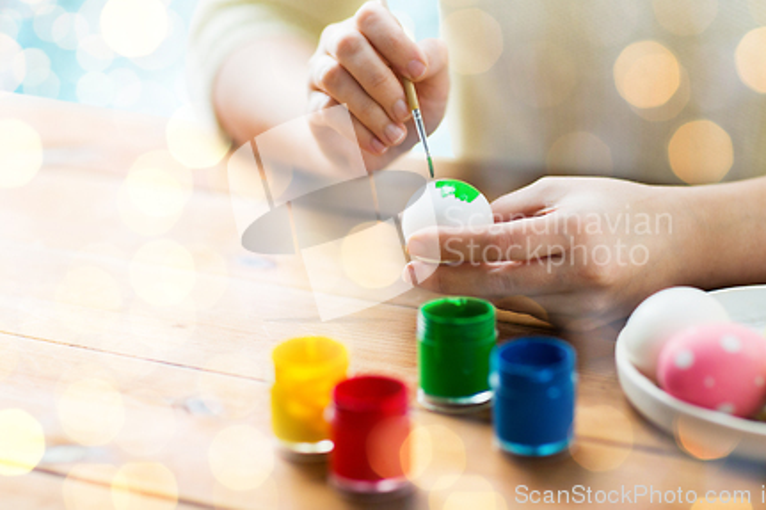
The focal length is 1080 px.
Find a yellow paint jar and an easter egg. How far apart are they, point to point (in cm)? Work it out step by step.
Yellow paint jar: pixel (306, 391), depth ≈ 48.1 cm
Easter egg: pixel (720, 368), depth ≈ 48.0 cm
Difference across the image ≈ 18.4 cm
Depth difference = 48.1 − 48.0 = 0.1 cm
Straight-line distance = √(difference across the image² + depth difference²) = √(18.4² + 0.1²) = 18.4 cm
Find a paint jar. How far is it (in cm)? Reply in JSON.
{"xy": [534, 395], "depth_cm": 47.5}
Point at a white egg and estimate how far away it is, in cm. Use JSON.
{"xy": [667, 322], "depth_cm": 52.0}
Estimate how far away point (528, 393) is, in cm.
47.6
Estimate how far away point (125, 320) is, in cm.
62.6
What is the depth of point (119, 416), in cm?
51.8
